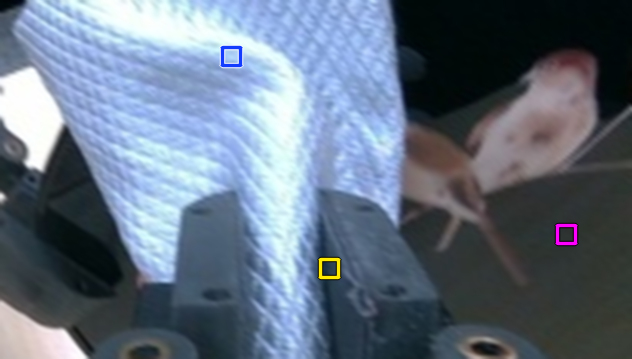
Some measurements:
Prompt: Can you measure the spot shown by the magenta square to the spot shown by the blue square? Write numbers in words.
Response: ninety-six millimetres

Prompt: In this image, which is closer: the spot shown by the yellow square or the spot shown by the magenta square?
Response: the spot shown by the yellow square

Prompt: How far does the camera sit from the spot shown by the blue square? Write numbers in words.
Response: ninety-seven millimetres

